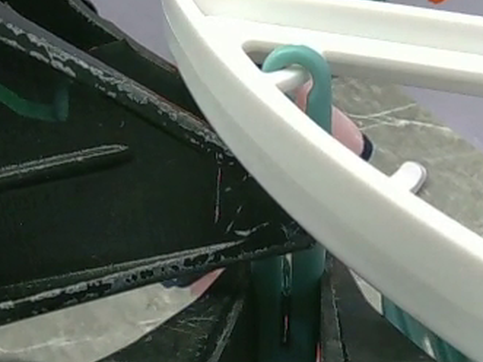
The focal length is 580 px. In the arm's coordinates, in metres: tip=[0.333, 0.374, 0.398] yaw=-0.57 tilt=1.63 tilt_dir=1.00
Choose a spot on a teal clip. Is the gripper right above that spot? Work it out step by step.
Teal clip: pixel (289, 329)
Spot straight below the gripper: (288, 265)
Offset right in the image ≈ 0.002 m
Offset up in the image ≈ -0.025 m
Image right, in the arm's axes = (cos(yaw), sin(yaw)) = (cos(-0.57), sin(-0.57)) = (0.842, -0.540)
Image up, in the arm's axes = (-sin(yaw), cos(yaw)) = (0.540, 0.842)
Move = offset right × image right + offset up × image up = 0.002 × (0.842, -0.540) + (-0.025) × (0.540, 0.842) = (-0.012, -0.022) m
Target = tip + move = (0.333, 0.374) + (-0.012, -0.022) = (0.321, 0.352) m
Length of the move = √((-0.012)² + (-0.022)²) = 0.025 m
Lined up (within 0.02 m)? 0.025 ≥ 0.02, so no
